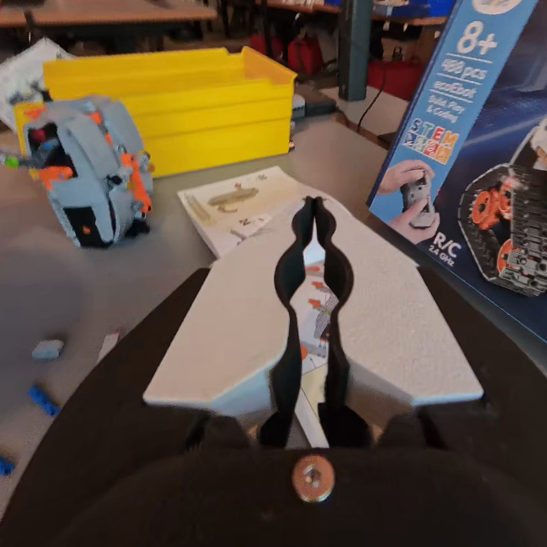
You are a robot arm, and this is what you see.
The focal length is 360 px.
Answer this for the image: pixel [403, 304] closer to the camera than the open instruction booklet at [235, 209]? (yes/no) yes
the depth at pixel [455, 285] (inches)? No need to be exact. 11 in
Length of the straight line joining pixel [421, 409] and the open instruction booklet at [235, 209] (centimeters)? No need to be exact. 30 cm
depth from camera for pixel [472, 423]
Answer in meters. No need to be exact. 0.06 m
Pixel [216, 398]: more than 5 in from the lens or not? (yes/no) no
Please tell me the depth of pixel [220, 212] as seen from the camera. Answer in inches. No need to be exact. 14 in
